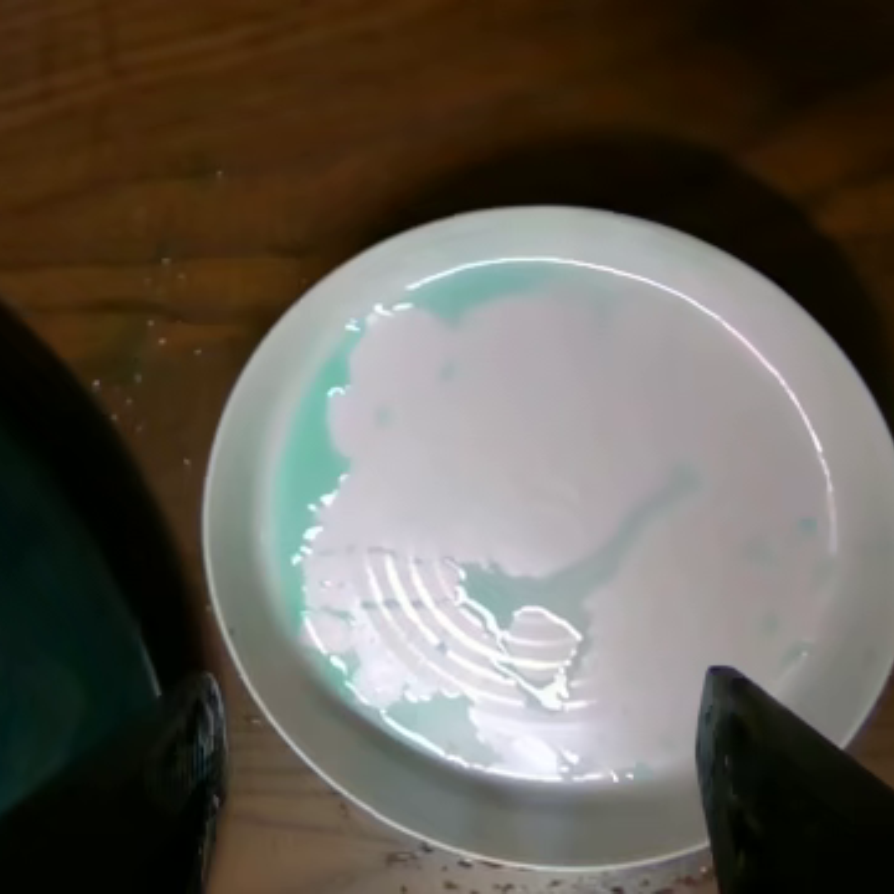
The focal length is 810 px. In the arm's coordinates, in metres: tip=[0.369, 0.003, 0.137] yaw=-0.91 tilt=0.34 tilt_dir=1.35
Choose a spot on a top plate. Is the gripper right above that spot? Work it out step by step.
Top plate: pixel (557, 492)
Spot straight below the gripper: (555, 488)
Gap right in the image ≈ 0.001 m
Gap up in the image ≈ -0.001 m
Image right, in the arm's axes = (cos(yaw), sin(yaw)) = (cos(-0.91), sin(-0.91)) = (0.614, -0.790)
Image up, in the arm's axes = (-sin(yaw), cos(yaw)) = (0.790, 0.614)
Move = gap right · image right + gap up · image up = 0.001 · (0.614, -0.790) + (-0.001) · (0.790, 0.614) = (0.000, -0.001) m
Goal = tip + move = (0.369, 0.003) + (0.000, -0.001) = (0.369, 0.002) m
Distance to move = √(0.000² + (-0.001)²) = 0.001 m
Lined up (within 0.02 m)? 0.001 < 0.02, so yes
